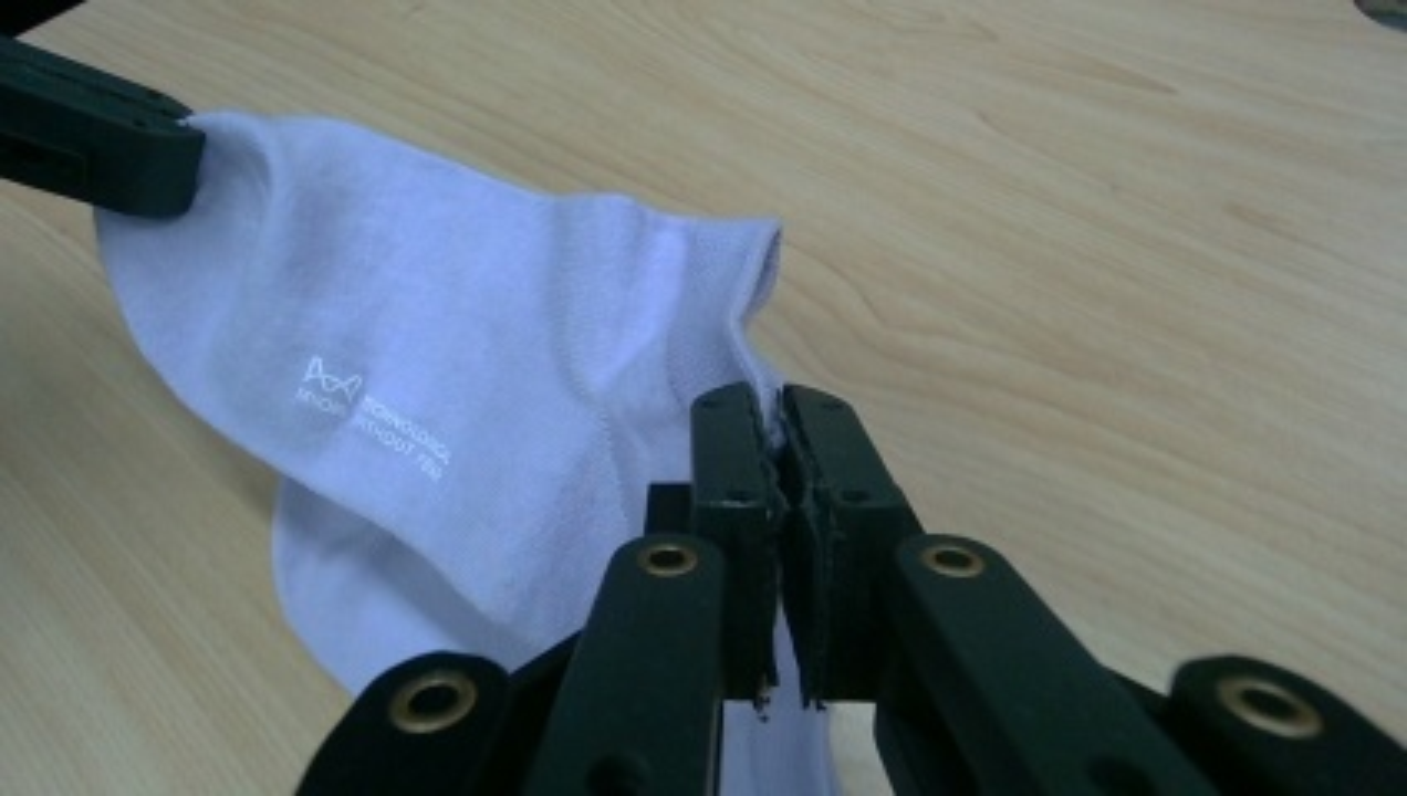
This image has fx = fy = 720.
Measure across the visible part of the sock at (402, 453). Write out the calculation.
Real span ≈ 12.9 cm
Edges: (349, 687), (467, 170)
Apparent span = √((467 - 349)² + (687 - 170)²) = 530 px
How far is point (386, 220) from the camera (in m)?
0.165
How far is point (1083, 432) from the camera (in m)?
0.199
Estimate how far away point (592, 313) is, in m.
0.126
